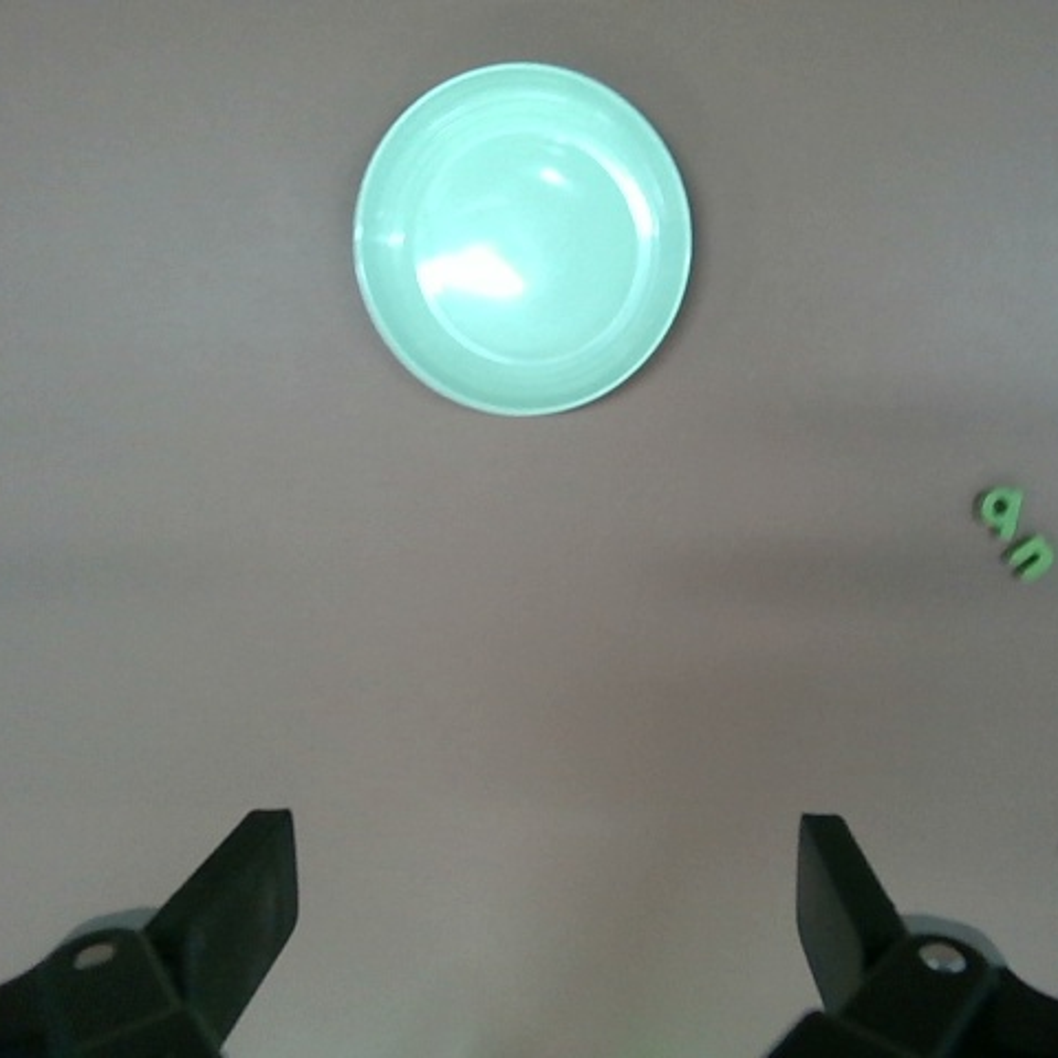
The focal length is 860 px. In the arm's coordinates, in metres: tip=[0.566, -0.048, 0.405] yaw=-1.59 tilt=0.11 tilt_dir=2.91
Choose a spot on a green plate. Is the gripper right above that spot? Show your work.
Green plate: pixel (521, 221)
Going straight down, the gripper lands at: (598, 513)
Gap right in the picture ≈ -0.044 m
Gap up in the picture ≈ 0.184 m
Picture right, in the arm's axes = (cos(yaw), sin(yaw)) = (cos(-1.59), sin(-1.59)) = (-0.019, -1.000)
Picture up, in the arm's axes = (-sin(yaw), cos(yaw)) = (1.000, -0.019)
Move = gap right × picture right + gap up × picture up = -0.044 × (-0.019, -1.000) + 0.184 × (1.000, -0.019) = (0.185, 0.041) m
New position = tip + move = (0.566, -0.048) + (0.185, 0.041) = (0.751, -0.007) m
Distance to move = √(0.185² + 0.041²) = 0.189 m
Lined up (within 0.02 m)? 0.189 ≥ 0.02, so no
